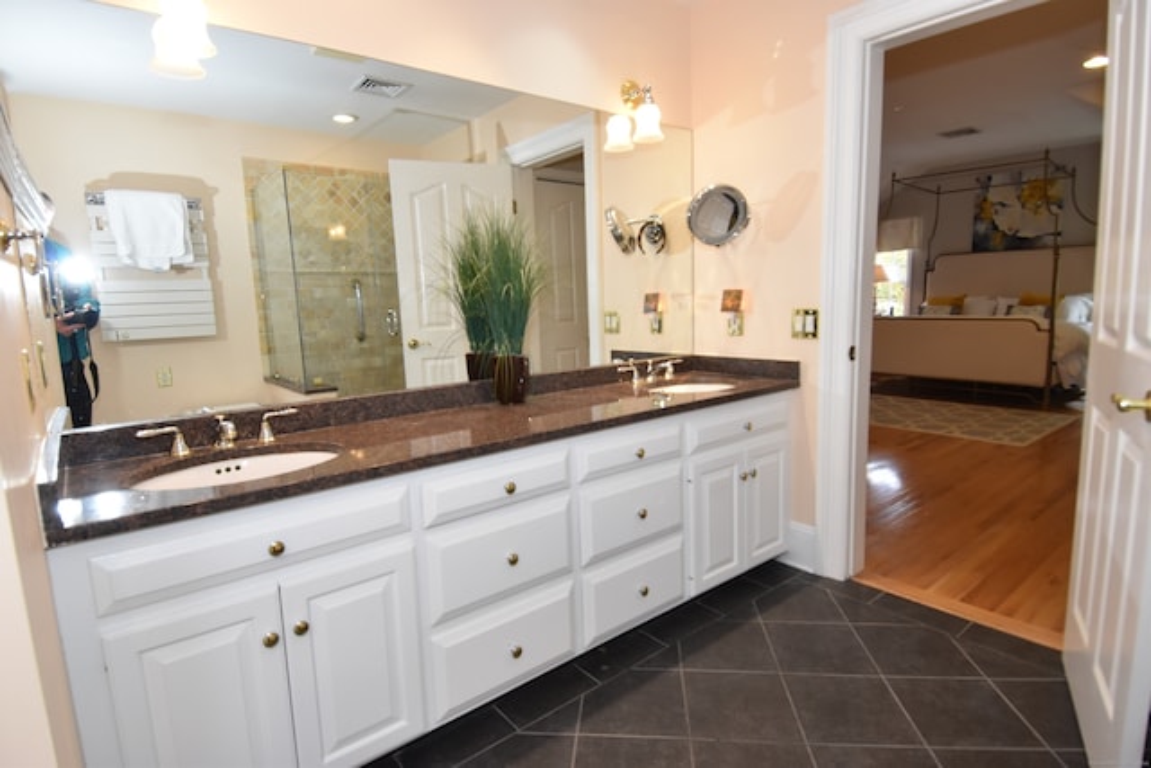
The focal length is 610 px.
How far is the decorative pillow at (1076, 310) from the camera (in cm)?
605.9
